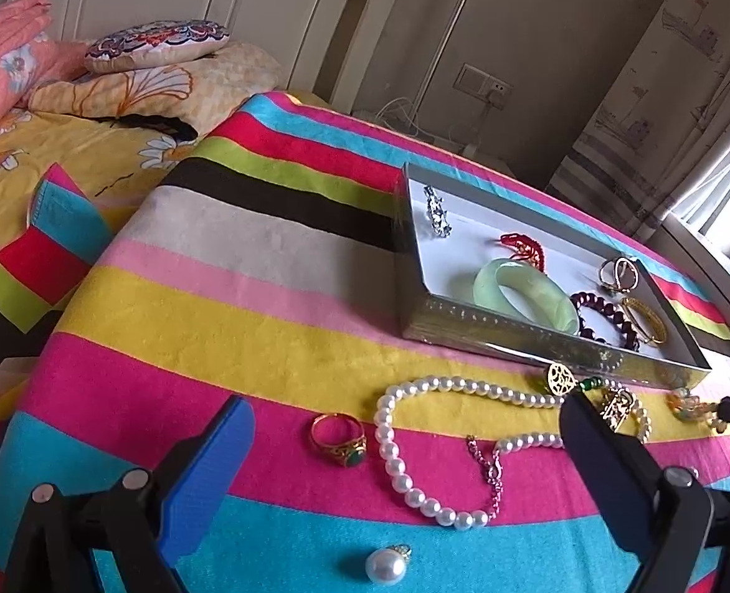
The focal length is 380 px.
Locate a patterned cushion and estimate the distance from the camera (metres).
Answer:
[157, 42], 0.599 metres

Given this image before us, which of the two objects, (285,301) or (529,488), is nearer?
(529,488)

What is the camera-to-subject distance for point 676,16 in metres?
0.545

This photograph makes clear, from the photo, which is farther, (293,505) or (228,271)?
(228,271)

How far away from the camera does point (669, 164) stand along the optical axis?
2.185ft

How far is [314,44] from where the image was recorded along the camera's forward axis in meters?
0.911

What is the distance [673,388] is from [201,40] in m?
1.018

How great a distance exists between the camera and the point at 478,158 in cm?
104.4

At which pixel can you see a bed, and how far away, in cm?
(98, 182), 46.2 cm

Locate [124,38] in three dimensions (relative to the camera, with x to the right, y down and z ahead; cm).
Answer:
(-56.7, -57.1, 59.5)

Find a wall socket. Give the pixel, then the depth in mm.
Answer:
[484,83], 992 mm

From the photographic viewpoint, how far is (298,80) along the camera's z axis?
0.983m

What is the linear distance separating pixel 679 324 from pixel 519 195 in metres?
0.255

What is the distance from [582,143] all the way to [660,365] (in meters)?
0.867

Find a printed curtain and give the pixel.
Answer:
(720, 70)

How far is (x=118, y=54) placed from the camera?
0.584 meters

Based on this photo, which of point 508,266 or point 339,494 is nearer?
point 339,494

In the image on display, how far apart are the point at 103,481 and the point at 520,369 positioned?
0.705ft

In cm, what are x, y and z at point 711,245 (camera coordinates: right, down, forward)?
(84.0, -12.5, 64.8)

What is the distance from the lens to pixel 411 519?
0.129 meters

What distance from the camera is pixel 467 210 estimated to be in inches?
12.94
